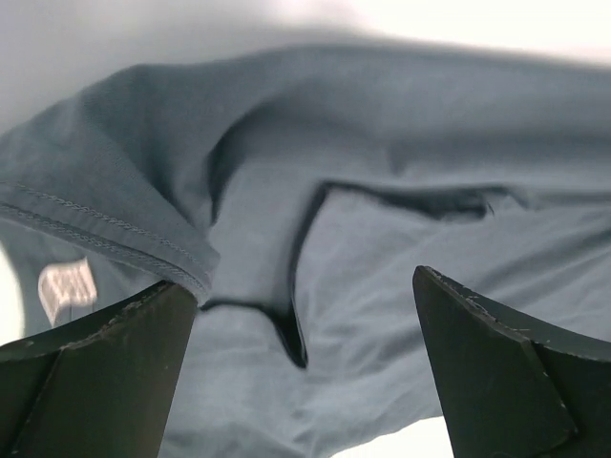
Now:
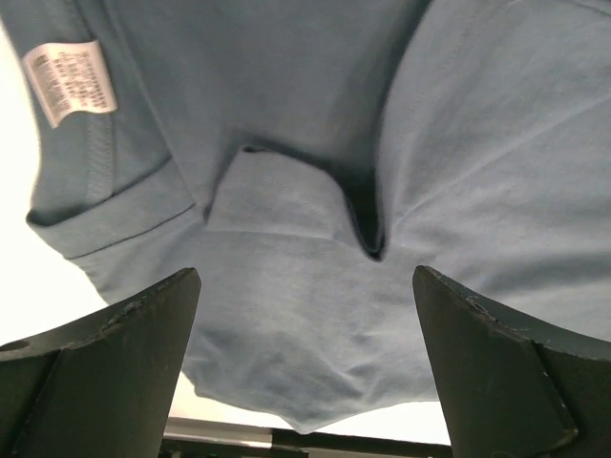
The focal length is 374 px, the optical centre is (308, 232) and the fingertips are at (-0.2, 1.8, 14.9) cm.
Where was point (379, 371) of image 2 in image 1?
[315, 433]
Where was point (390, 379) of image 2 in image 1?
[325, 437]
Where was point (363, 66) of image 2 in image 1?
[277, 246]
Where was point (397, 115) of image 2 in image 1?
[303, 272]
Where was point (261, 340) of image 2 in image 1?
[217, 432]
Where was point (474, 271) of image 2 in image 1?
[370, 346]
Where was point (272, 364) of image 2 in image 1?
[229, 450]
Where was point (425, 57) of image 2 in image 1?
[317, 237]
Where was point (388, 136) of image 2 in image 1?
[299, 285]
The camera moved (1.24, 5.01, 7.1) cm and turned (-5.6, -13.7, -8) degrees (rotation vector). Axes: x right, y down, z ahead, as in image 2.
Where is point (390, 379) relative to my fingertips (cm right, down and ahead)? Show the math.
Match in image 1: (325, 437)
Lens distortion: small
Corrected for the turn = (325, 437) rotated by (5.6, 13.7, 8) degrees = (388, 404)
Disparity in y = 404 − 379 = 25 px
Pixels from centre = 404 − 232 = 172 px
Depth = (focal length × move down − pixels from centre × move ahead) ÷ disparity = (374 × 5.01 − 172 × 7.1) ÷ 25 = (1873.74 − 1221.2) ÷ 25 = 652.54 ÷ 25 = 26.1 cm
Right of the camera = (x − centre x) × depth ÷ focal length = (390 − 308) × 26.1 ÷ 374 = 5.7 cm
Down from the camera = (y − centre y) × depth ÷ focal length = (379 − 232) × 26.1 ÷ 374 = 10.3 cm
From the fingertips = (right, down, depth) − fingertips = (5.7, 10.3, 26.1) − (-0.2, 1.8, 14.9) = (5.9, 8.5, 11.2) cm
Is that point where the fingertips would close? no
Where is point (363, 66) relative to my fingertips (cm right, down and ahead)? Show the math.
Match in image 1: (277, 246)
Lens distortion: small
Corrected for the turn = (277, 246) rotated by (5.6, 13.7, 8) degrees = (368, 211)
Disparity in y = 211 − 66 = 145 px
Pixels from centre = 211 − 232 = -21 px
Depth = (focal length × move down − pixels from centre × move ahead) ÷ disparity = (374 × 5.01 − (-21) × 7.1) ÷ 145 = (1873.74 − (-149.1)) ÷ 145 = 2022.84 ÷ 145 = 14.0 cm
Right of the camera = (x − centre x) × depth ÷ focal length = (363 − 308) × 14.0 ÷ 374 = 2.1 cm
Down from the camera = (y − centre y) × depth ÷ focal length = (66 − 232) × 14.0 ÷ 374 = -6.2 cm
From the fingertips = (right, down, depth) − fingertips = (2.1, -6.2, 14.0) − (-0.2, 1.8, 14.9) = (2.3, -8.0, -0.9) cm
Is that point where the fingertips would close? no
